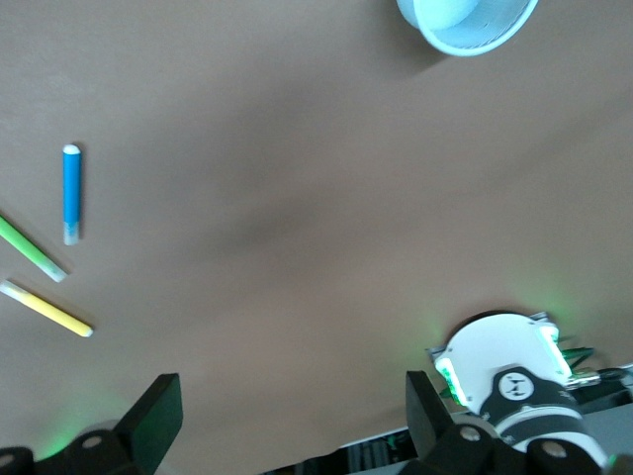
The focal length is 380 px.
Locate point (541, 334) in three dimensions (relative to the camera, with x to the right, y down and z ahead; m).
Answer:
(0.328, 0.141, 0.559)

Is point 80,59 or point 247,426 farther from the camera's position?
point 247,426

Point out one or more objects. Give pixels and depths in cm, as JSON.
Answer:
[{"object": "blue marker", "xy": [70, 193], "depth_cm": 43.5}]

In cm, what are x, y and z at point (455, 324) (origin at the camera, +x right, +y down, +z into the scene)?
(20.9, 13.0, 58.5)

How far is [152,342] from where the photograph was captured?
1.943 ft

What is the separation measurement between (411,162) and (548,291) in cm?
30.2

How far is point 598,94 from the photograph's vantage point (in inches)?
15.58

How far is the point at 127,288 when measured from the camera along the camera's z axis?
0.530m

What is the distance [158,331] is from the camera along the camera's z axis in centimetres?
57.8

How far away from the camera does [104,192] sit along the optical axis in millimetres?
446

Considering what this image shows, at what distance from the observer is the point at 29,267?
505 mm

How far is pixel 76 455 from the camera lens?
98mm

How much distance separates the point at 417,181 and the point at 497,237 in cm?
14.3

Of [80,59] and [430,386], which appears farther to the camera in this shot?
[80,59]

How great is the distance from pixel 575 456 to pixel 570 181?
1.470 feet

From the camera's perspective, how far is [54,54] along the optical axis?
14.31 inches

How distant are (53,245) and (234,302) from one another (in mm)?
242

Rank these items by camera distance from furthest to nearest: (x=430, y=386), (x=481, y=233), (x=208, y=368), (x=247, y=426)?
1. (x=247, y=426)
2. (x=208, y=368)
3. (x=481, y=233)
4. (x=430, y=386)
